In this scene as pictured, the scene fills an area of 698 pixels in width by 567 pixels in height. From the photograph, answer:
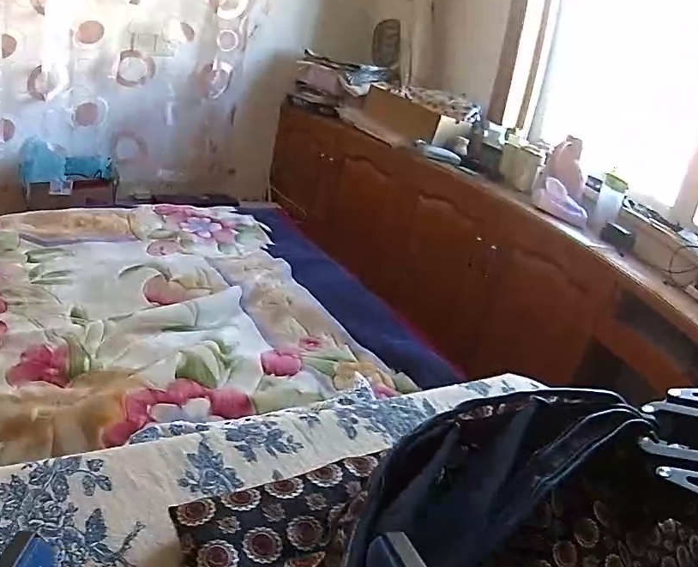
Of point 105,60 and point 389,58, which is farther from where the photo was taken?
point 389,58

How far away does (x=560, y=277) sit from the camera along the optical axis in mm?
1304

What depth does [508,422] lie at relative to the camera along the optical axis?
0.578 ft

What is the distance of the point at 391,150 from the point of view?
168.4 centimetres

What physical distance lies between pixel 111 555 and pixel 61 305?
2.265 feet

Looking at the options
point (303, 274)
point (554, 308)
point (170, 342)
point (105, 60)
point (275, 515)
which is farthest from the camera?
point (105, 60)

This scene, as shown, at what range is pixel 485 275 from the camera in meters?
1.470

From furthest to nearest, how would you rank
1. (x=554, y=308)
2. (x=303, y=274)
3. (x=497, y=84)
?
(x=497, y=84)
(x=554, y=308)
(x=303, y=274)

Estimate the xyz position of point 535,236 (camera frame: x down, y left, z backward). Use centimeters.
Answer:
(-14.3, -49.6, -135.0)

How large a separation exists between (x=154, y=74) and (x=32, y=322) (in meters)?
1.276

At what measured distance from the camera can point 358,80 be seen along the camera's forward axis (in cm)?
182.4

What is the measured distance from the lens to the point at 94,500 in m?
0.196

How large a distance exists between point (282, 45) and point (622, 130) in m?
1.246

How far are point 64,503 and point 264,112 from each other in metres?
1.989

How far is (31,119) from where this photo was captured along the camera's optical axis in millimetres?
1478

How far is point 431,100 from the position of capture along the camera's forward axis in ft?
5.818

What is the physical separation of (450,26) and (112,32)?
1.200 metres

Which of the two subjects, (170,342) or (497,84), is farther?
(497,84)

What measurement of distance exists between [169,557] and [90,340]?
1.901ft

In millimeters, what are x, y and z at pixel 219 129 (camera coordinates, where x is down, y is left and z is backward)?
(-596, 450, -1918)

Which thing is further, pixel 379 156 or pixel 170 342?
pixel 379 156

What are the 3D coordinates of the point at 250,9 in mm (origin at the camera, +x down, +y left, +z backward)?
(-1030, 284, -1773)

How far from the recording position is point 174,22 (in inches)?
64.15
